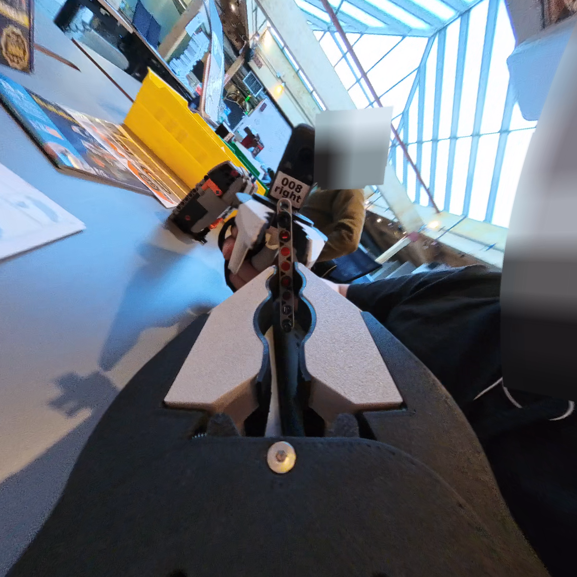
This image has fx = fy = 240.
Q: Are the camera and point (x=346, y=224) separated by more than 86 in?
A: Nope.
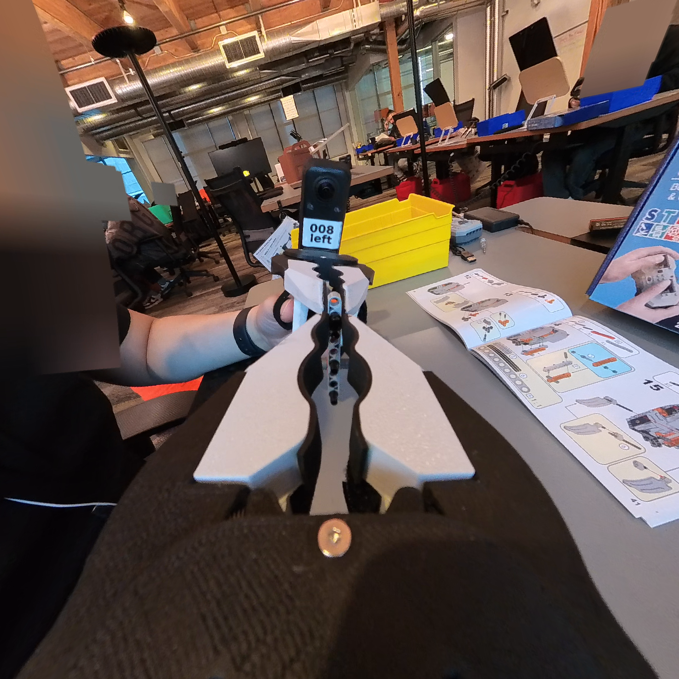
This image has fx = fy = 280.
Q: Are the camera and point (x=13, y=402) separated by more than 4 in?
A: Yep.
